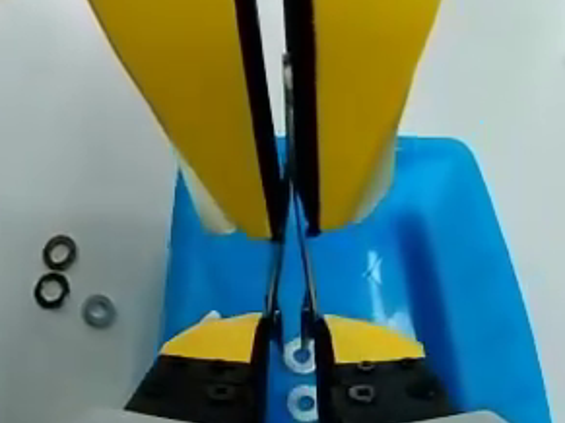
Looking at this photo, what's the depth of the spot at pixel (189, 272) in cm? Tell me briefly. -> Roughly 15.0 cm from the viewpoint.
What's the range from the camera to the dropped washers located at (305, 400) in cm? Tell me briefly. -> I'd say 15.4 cm.
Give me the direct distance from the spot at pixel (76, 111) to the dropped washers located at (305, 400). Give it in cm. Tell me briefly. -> It comes to 21.3 cm.
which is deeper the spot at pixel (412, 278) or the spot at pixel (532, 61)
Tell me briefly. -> Probably the spot at pixel (532, 61).
